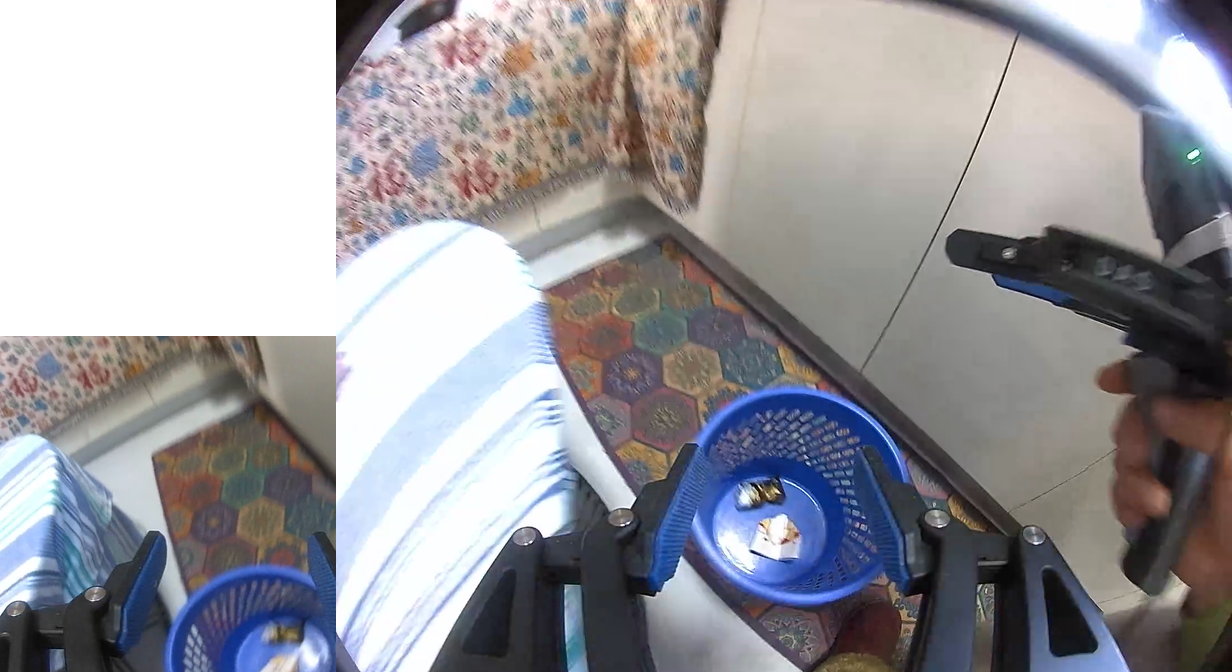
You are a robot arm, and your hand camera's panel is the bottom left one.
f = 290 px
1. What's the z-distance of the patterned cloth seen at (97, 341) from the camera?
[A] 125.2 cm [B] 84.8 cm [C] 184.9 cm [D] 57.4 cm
B
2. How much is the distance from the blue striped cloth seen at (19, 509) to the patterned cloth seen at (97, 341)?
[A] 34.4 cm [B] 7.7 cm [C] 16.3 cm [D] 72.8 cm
D
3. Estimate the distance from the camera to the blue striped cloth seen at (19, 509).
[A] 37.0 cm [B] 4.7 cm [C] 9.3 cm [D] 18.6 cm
A
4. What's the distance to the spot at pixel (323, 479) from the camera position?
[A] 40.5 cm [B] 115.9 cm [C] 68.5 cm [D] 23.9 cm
C
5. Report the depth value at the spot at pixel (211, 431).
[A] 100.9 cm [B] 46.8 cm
A
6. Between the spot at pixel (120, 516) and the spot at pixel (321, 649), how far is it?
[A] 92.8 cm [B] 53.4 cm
B
